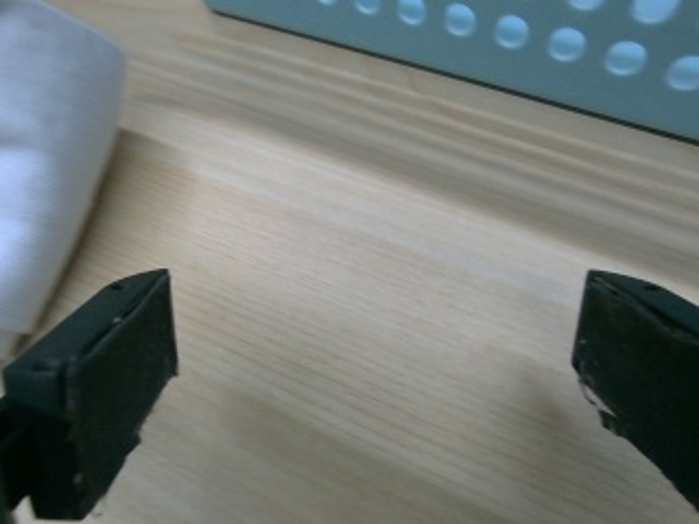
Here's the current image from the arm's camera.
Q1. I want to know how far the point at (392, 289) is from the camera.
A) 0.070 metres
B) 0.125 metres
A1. B

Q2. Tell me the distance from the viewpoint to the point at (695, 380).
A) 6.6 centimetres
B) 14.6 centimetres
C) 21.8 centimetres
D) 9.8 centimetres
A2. A

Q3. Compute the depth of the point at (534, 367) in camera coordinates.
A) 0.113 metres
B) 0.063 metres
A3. A

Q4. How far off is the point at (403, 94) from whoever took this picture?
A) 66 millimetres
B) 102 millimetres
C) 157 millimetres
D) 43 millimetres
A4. C

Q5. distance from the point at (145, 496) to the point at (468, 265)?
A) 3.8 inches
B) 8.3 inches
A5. A

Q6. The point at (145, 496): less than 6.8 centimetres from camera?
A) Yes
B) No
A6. B

